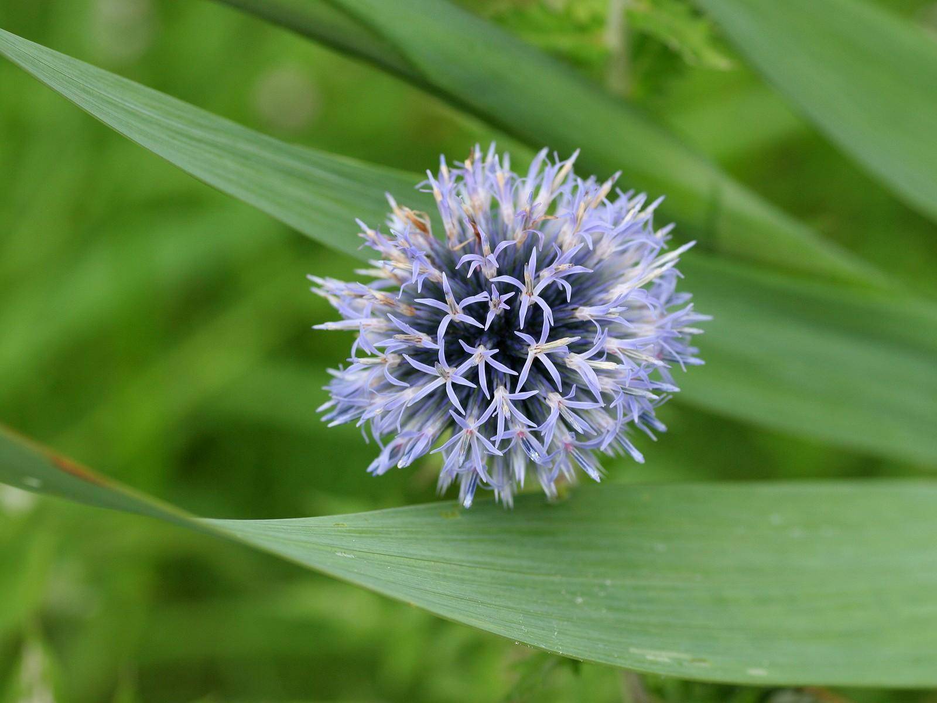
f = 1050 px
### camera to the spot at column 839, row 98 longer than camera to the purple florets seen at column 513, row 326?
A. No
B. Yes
B

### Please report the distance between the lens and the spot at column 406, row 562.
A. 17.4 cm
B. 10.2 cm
B

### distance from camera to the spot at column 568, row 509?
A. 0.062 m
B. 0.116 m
B

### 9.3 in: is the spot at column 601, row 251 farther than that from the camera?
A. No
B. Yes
A

